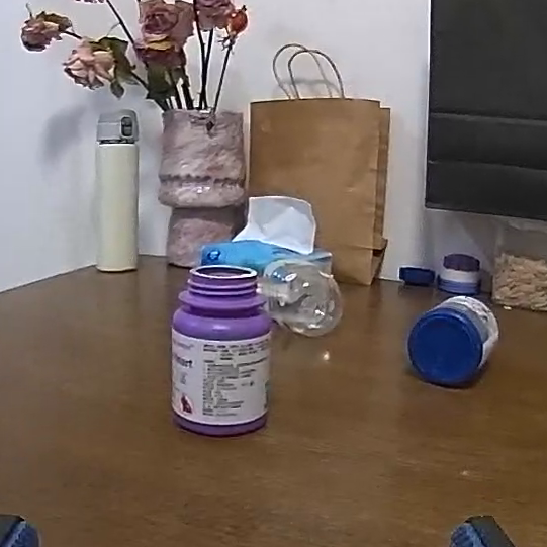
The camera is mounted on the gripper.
Operator: For someone facing the lens head-on, which arm, right or left, would have to reach across their body to touch the blue cap at pixel 443,342?
A) right B) left
Robot: A
Operator: If the camera were centred on the blue cap at pixel 443,342 and should pan to centre the purple bottle at pixel 217,328, which pan direction would be an error, left or right?
A) left B) right
Robot: B
